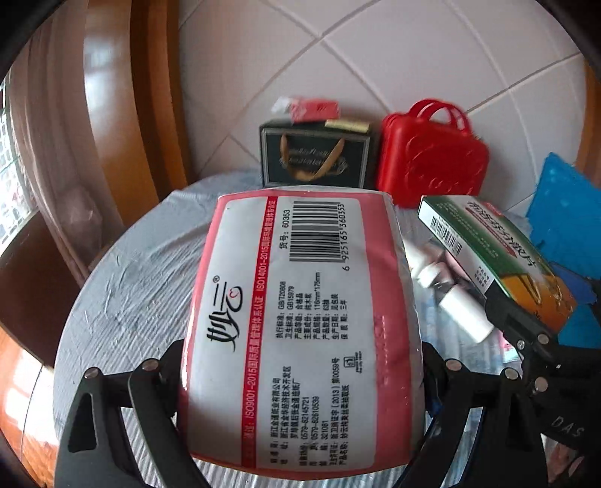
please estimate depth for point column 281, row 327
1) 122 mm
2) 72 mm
2
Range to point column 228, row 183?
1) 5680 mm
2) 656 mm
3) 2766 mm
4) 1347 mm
2
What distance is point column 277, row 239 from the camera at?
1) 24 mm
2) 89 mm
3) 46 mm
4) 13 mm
2
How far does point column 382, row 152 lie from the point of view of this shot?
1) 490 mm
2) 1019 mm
1
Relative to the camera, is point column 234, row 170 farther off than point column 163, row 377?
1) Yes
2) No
1
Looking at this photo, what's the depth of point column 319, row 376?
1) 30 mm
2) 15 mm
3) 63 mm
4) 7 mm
3
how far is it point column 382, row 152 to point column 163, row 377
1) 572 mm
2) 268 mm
1
